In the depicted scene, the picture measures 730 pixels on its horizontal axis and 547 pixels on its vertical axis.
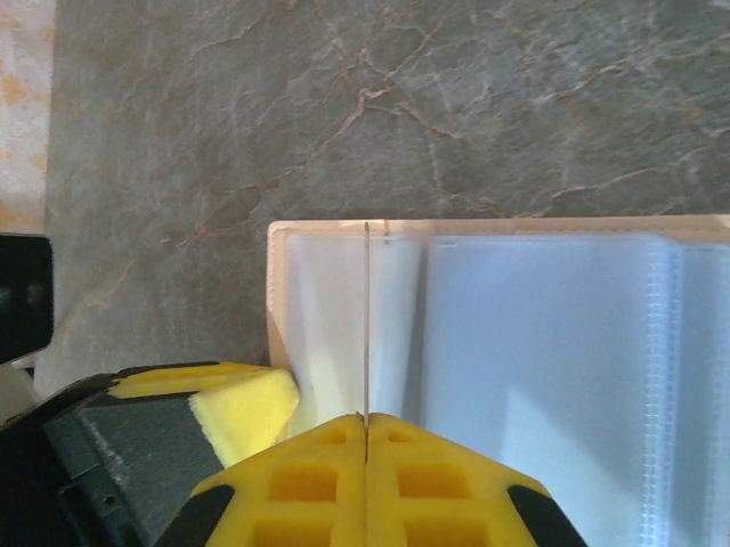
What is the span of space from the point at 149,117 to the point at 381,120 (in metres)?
0.20

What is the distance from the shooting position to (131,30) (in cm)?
30.9

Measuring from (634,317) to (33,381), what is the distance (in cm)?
56.6

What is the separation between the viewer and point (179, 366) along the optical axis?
18.6 cm

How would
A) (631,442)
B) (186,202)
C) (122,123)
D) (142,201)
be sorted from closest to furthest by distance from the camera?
(631,442) < (186,202) < (142,201) < (122,123)

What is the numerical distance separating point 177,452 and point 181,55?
22.2 cm

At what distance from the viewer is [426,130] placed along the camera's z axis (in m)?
0.14

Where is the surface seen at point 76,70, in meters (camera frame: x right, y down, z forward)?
(-0.261, -0.178, 0.394)

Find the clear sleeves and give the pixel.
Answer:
(536, 365)

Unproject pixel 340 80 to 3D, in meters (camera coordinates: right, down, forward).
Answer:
(-0.011, -0.072, 0.168)

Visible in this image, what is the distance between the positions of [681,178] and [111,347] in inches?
13.65

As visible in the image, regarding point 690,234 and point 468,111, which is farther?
point 468,111

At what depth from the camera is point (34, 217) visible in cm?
52.3

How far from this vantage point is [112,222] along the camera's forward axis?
1.062 feet

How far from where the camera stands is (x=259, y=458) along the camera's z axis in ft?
0.24

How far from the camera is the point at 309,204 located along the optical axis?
17.8 cm

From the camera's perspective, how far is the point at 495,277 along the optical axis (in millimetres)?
114

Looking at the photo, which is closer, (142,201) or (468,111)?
(468,111)
